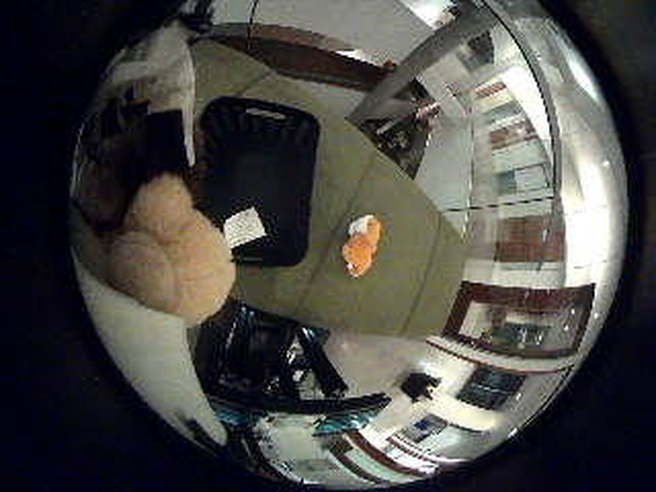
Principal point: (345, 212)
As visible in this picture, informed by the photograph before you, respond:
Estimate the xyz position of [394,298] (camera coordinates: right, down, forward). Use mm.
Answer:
(215, 407, 615)

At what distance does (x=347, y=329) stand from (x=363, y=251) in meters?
0.342

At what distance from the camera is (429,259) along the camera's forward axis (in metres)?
0.754

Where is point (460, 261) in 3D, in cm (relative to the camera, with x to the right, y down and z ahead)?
(85.8, 40.1, 95.7)

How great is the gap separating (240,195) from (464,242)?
4.651 ft

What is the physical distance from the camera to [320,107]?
0.532 meters

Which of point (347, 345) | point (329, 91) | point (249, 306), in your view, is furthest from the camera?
point (329, 91)

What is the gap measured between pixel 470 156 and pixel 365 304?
385.6 centimetres

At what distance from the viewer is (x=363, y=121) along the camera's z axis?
5.043 m

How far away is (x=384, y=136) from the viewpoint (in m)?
5.276

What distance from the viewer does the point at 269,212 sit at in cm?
41.5

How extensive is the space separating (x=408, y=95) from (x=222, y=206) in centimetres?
635.8

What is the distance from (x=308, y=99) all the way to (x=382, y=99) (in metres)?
4.945

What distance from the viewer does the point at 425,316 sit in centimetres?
72.0

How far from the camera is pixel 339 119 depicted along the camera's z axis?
1.863ft

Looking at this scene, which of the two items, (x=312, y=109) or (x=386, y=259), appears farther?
(x=386, y=259)

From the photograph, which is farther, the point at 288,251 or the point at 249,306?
the point at 249,306

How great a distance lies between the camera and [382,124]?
5.401 meters

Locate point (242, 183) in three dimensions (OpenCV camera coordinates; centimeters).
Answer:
(-30.1, -7.2, 38.5)

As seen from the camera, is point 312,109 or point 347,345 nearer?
point 312,109

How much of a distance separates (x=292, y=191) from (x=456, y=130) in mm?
5254

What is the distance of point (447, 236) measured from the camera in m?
0.871

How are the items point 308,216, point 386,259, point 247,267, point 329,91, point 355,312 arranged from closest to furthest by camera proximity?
point 308,216
point 247,267
point 355,312
point 386,259
point 329,91
